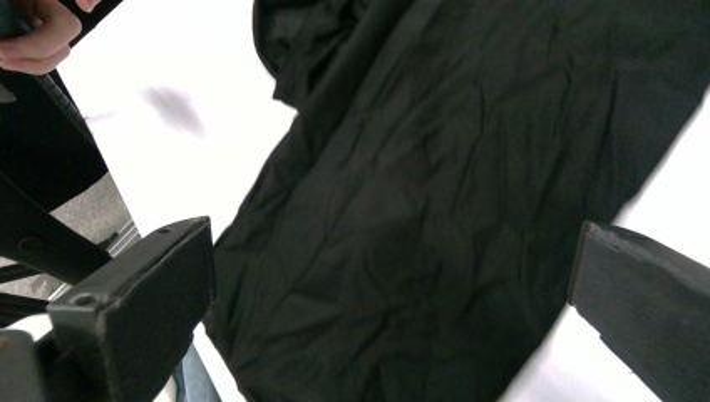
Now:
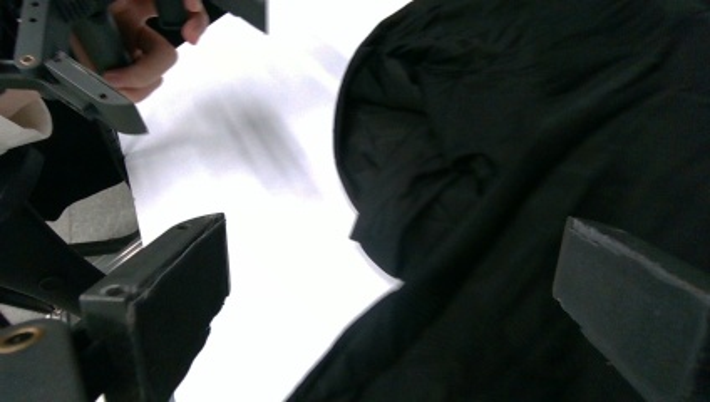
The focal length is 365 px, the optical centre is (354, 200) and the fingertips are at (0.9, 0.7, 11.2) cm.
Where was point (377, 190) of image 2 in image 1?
[290, 59]
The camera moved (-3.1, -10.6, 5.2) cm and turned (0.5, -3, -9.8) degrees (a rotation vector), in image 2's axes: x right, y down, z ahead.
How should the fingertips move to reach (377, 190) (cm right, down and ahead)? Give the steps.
Match in image 1: (290, 59)
Lens distortion: small
Corrected for the turn = (290, 59) rotated by (-0.5, 3, 9.8) degrees = (334, 56)
Parallax in y = 56 - 190 = -134 px
Pixels from centre = 56 - 200 = -144 px
Depth = (focal length * move down - pixels from centre * move ahead) / parallax = (365 * (-10.6) - (-144) * 5.2) / (-134) = (-3869 - (-748.8)) / (-134) = -3120.2 / (-134) = 23.3 cm
Right of the camera = (x - centre x) * depth / focal length = (377 - 354) * 23.3 / 365 = 1.5 cm
Down from the camera = (y - centre y) * depth / focal length = (190 - 200) * 23.3 / 365 = -0.6 cm
Offset = (right, down, depth) - fingertips = (1.5, -0.6, 23.3) - (0.9, 0.7, 11.2) = (0.6, -1.3, 12.1) cm
Between the fingers? no
